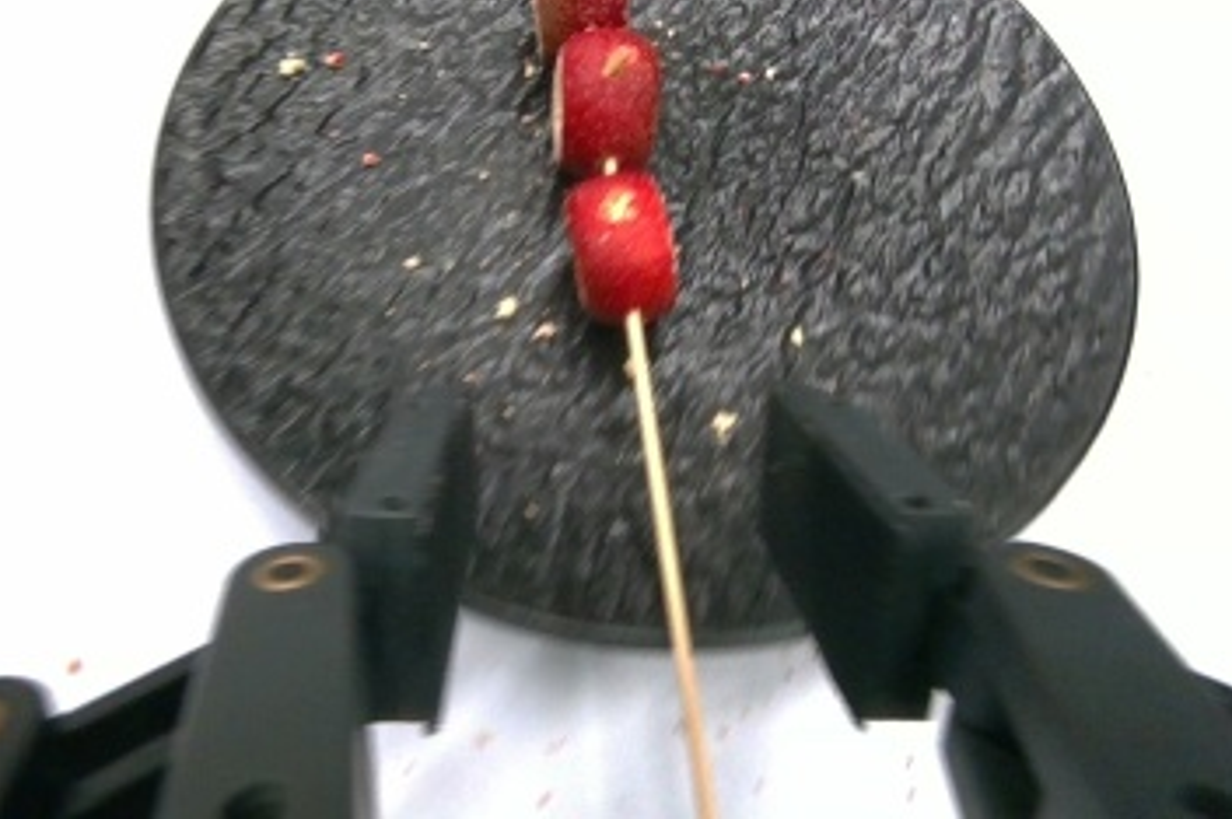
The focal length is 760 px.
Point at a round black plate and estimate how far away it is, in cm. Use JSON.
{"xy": [887, 162], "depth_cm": 17.8}
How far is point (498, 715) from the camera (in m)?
0.139
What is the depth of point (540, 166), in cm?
17.6
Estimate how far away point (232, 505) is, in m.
0.152
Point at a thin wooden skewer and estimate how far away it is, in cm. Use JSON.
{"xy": [670, 568], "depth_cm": 12.6}
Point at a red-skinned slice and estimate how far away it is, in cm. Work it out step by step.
Location: (617, 225)
Edge pixels: (612, 178), (632, 309)
Apparent size = √((632 - 612)² + (309 - 178)²) = 133 px
Real size ≈ 2.5 cm
Depth = focal length × real size / apparent size = 760 × 2.5 / 133 = 14.3 cm
